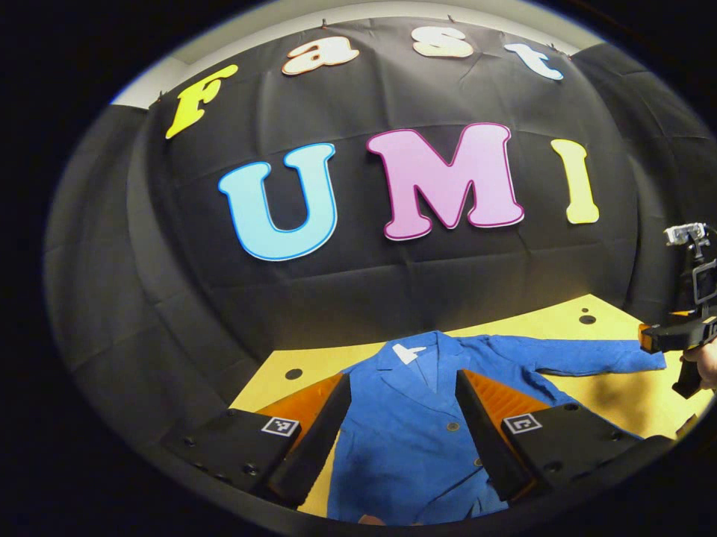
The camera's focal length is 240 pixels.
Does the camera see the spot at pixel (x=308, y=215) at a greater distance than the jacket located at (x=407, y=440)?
yep
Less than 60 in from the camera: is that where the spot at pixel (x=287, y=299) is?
yep
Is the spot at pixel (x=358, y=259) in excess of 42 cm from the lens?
yep
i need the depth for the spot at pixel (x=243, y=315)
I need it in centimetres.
72.3
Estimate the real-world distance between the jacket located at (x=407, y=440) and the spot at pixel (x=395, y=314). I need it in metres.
0.401
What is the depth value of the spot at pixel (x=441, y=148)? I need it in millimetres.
480
